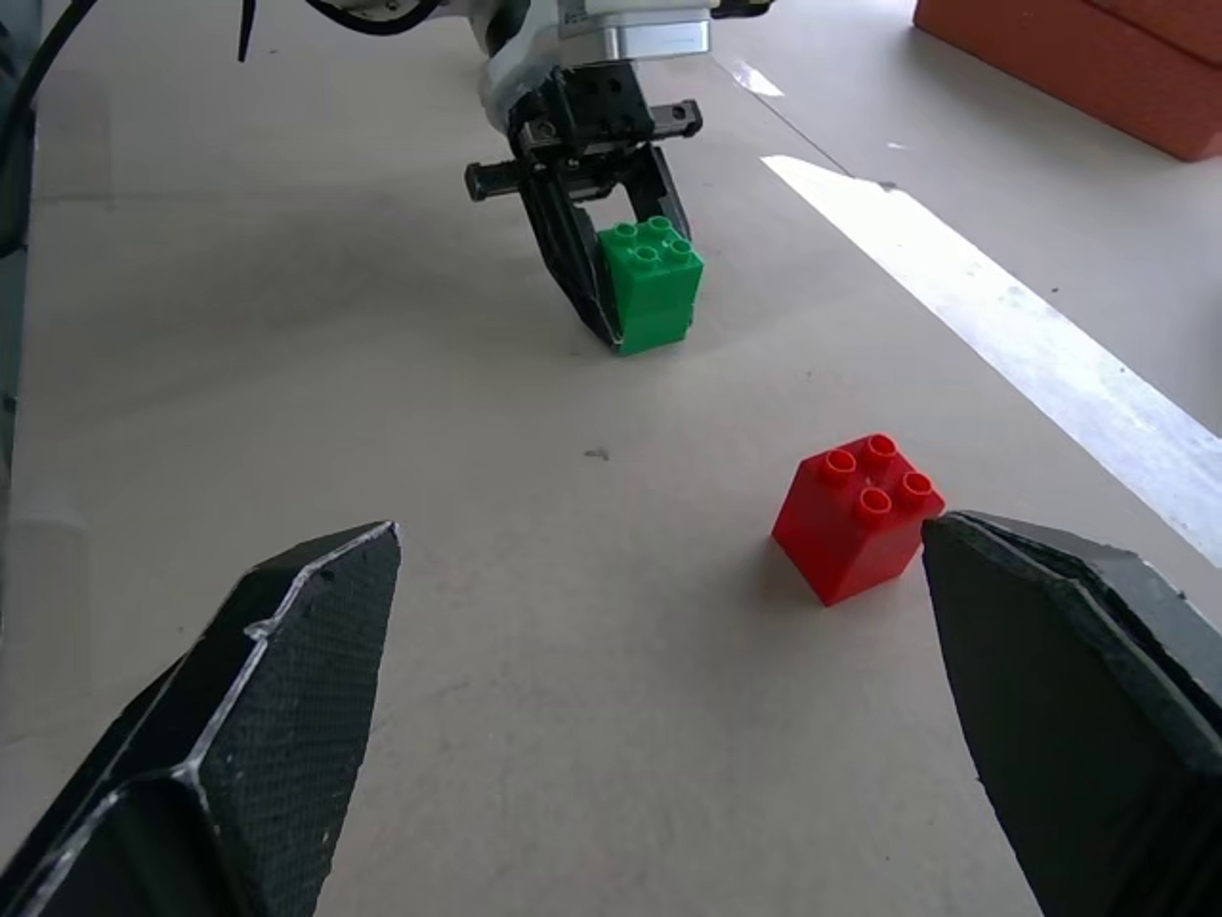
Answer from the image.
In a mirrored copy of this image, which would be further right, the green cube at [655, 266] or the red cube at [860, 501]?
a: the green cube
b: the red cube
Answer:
a
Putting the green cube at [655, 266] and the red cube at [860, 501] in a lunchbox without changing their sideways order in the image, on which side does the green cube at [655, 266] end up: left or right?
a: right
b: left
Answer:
b
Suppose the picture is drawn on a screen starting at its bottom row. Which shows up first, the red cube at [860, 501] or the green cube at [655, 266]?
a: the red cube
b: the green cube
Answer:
a
